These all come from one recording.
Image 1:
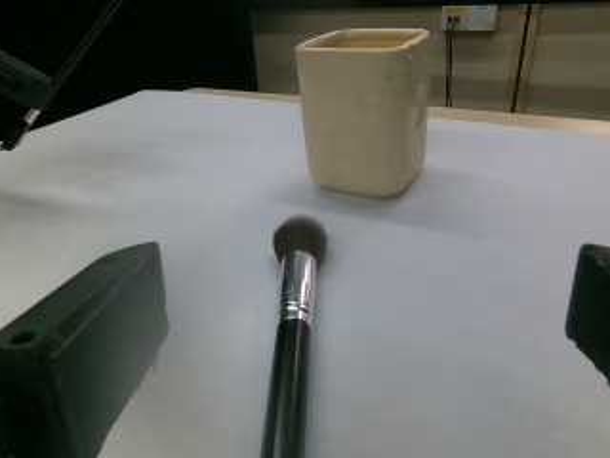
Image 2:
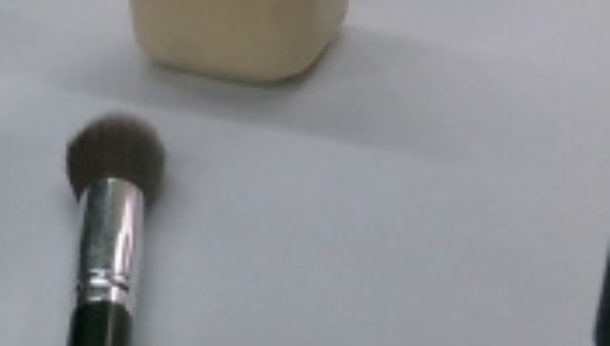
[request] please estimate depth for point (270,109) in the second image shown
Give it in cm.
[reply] 30.3cm
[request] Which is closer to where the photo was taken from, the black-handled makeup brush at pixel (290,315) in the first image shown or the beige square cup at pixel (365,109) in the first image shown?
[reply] The black-handled makeup brush
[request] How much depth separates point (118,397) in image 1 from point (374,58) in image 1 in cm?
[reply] 18.1cm
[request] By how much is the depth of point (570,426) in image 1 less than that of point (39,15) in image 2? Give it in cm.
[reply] 22.2cm
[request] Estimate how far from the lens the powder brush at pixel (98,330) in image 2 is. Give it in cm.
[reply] 18.6cm
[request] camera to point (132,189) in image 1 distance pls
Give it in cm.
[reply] 37.9cm
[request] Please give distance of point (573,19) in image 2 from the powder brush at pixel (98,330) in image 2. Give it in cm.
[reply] 27.8cm
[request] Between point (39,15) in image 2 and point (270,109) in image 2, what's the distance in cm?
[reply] 15.4cm
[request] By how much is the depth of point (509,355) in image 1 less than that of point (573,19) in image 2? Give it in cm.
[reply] 19.0cm
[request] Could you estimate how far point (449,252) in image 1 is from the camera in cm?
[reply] 25.1cm
